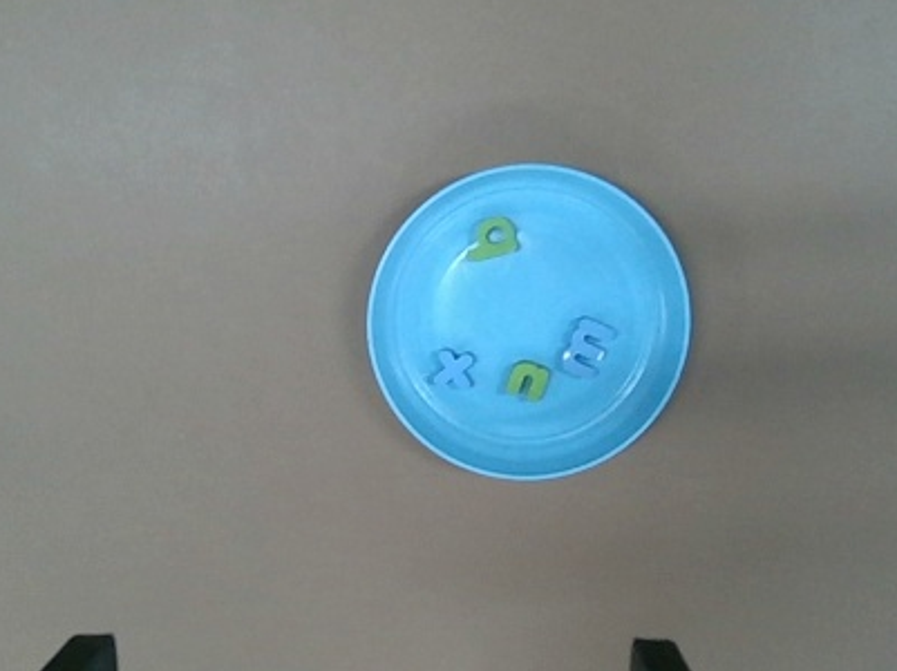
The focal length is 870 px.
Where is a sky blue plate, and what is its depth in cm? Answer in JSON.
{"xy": [526, 318], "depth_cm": 55.9}
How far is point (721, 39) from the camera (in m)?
0.520
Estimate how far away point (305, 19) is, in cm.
52.9
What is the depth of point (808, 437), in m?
0.571
